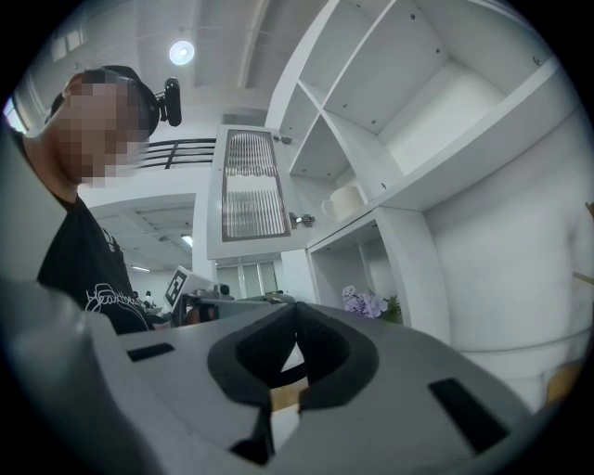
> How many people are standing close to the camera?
There is one person close to the camera.
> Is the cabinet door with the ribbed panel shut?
No, it's open.
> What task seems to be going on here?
Someone seems to be using a gripper near an open cabinet, perhaps to put something in or take something out.
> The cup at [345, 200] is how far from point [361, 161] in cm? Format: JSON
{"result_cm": 10.4}
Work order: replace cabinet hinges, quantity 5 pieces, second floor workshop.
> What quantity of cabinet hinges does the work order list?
5 pieces
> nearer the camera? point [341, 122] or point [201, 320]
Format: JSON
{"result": "point [201, 320]"}
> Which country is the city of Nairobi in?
Nairobi is in Kenya.
